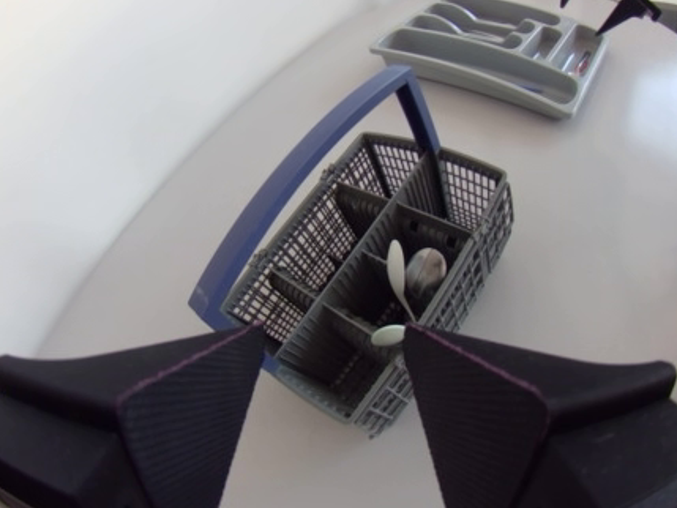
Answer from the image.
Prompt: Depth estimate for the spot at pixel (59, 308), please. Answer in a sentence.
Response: The spot at pixel (59, 308) appears at a camera distance of 58.6 centimetres.

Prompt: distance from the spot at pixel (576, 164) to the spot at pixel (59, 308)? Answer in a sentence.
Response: As the crow flies, the spot at pixel (576, 164) to the spot at pixel (59, 308) is 94.2 centimetres.

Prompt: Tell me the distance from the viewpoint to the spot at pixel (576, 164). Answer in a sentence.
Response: From the lens, the spot at pixel (576, 164) is about 35.8 centimetres away.

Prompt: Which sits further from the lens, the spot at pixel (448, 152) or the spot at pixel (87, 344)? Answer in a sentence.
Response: Of the spot at pixel (87, 344) and the spot at pixel (448, 152), the more remote from the camera is the spot at pixel (87, 344).

